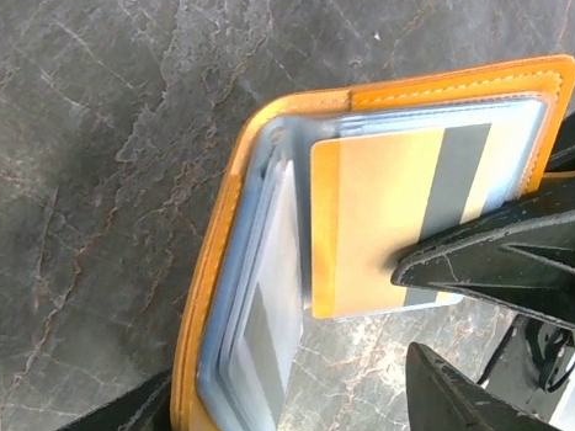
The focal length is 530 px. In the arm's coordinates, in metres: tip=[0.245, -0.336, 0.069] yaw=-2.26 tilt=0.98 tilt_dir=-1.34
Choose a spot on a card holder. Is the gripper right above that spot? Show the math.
Card holder: at (223, 424)
Where the gripper would land: (287, 347)
Error right in the image ~ -0.035 m
Error up in the image ~ -0.006 m
Image right, in the arm's axes = (cos(yaw), sin(yaw)) = (cos(-2.26), sin(-2.26)) = (-0.636, -0.772)
Image up, in the arm's axes = (-sin(yaw), cos(yaw)) = (0.772, -0.636)
Move = error right * image right + error up * image up = -0.035 * (-0.636, -0.772) + (-0.006) * (0.772, -0.636) = (0.018, 0.031) m
Goal = tip + move = (0.245, -0.336) + (0.018, 0.031) = (0.263, -0.305) m
Length of the move = sqrt(0.018**2 + 0.031**2) = 0.036 m
Lined up (within 0.02 m)? 0.036 >= 0.02, so no
